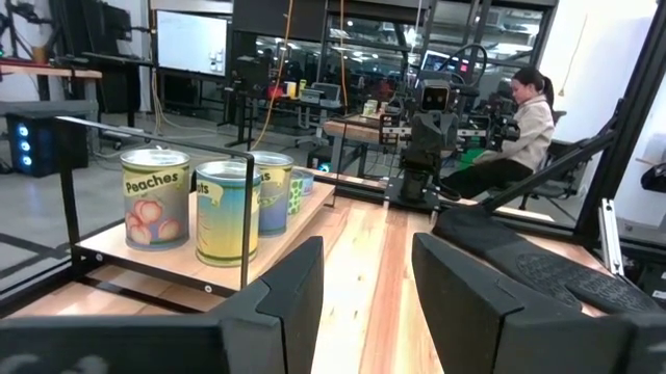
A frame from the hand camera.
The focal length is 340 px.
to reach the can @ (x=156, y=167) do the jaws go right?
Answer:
no
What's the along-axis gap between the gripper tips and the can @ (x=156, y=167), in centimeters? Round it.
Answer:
23 cm
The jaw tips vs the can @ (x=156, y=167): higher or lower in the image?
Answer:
lower
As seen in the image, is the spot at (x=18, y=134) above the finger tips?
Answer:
yes
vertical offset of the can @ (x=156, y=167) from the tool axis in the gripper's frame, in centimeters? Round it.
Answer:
down: 4 cm
